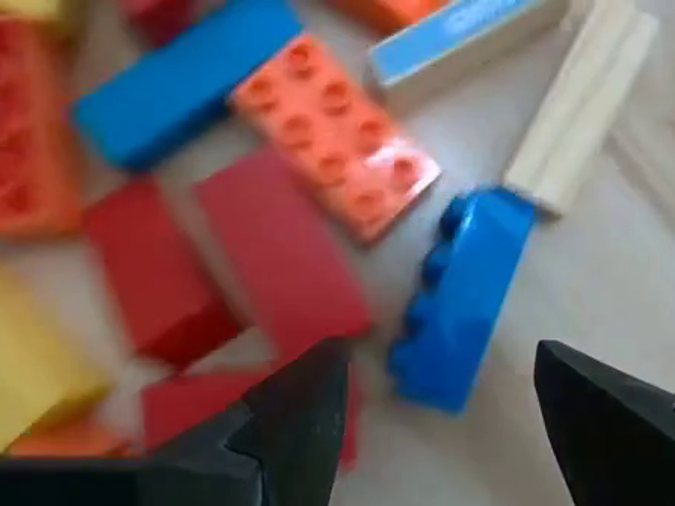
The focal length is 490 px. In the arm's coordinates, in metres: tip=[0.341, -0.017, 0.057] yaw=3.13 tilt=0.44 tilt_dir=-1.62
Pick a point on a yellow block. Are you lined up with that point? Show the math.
Yellow block: at (3, 375)
Where the gripper would land: (436, 349)
Error right in the picture: about -0.121 m
Error up in the picture: about -0.008 m
Picture right, in the arm's axes = (cos(yaw), sin(yaw)) = (cos(3.13), sin(3.13)) = (-1.000, 0.012)
Picture up, in the arm's axes = (-sin(yaw), cos(yaw)) = (-0.012, -1.000)
Move = error right * picture right + error up * picture up = -0.121 * (-1.000, 0.012) + (-0.008) * (-0.012, -1.000) = (0.121, 0.007) m
New position = tip + move = (0.341, -0.017) + (0.121, 0.007) = (0.462, -0.010) m
Distance to move = sqrt(0.121^2 + 0.007^2) = 0.121 m
Lined up (within 0.02 m)? 0.121 >= 0.02, so no
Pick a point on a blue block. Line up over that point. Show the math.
Blue block: at (150, 111)
Where the gripper would land: (436, 349)
Error right in the picture: about -0.091 m
Error up in the picture: about 0.074 m
Picture right, in the arm's axes = (cos(yaw), sin(yaw)) = (cos(3.13), sin(3.13)) = (-1.000, 0.012)
Picture up, in the arm's axes = (-sin(yaw), cos(yaw)) = (-0.012, -1.000)
Move = error right * picture right + error up * picture up = -0.091 * (-1.000, 0.012) + 0.074 * (-0.012, -1.000) = (0.090, -0.075) m
New position = tip + move = (0.341, -0.017) + (0.090, -0.075) = (0.431, -0.092) m
Distance to move = sqrt(0.090^2 + (-0.075)^2) = 0.117 m
Already lined up (within 0.02 m)? 0.117 >= 0.02, so no
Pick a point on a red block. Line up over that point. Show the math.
Red block: at (174, 311)
Where the gripper would land: (436, 349)
Error right in the picture: about -0.077 m
Error up in the picture: about 0.010 m
Picture right, in the arm's axes = (cos(yaw), sin(yaw)) = (cos(3.13), sin(3.13)) = (-1.000, 0.012)
Picture up, in the arm's axes = (-sin(yaw), cos(yaw)) = (-0.012, -1.000)
Move = error right * picture right + error up * picture up = -0.077 * (-1.000, 0.012) + 0.010 * (-0.012, -1.000) = (0.077, -0.011) m
New position = tip + move = (0.341, -0.017) + (0.077, -0.011) = (0.418, -0.028) m
Distance to move = sqrt(0.077^2 + (-0.011)^2) = 0.078 m
Already lined up (within 0.02 m)? 0.078 >= 0.02, so no
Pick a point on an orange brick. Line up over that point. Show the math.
Orange brick: at (366, 166)
Where the gripper would land: (436, 349)
Error right in the picture: about -0.021 m
Error up in the picture: about 0.056 m
Picture right, in the arm's axes = (cos(yaw), sin(yaw)) = (cos(3.13), sin(3.13)) = (-1.000, 0.012)
Picture up, in the arm's axes = (-sin(yaw), cos(yaw)) = (-0.012, -1.000)
Move = error right * picture right + error up * picture up = -0.021 * (-1.000, 0.012) + 0.056 * (-0.012, -1.000) = (0.020, -0.056) m
New position = tip + move = (0.341, -0.017) + (0.020, -0.056) = (0.361, -0.073) m
Distance to move = sqrt(0.020^2 + (-0.056)^2) = 0.059 m
Already lined up (within 0.02 m)? 0.059 >= 0.02, so no
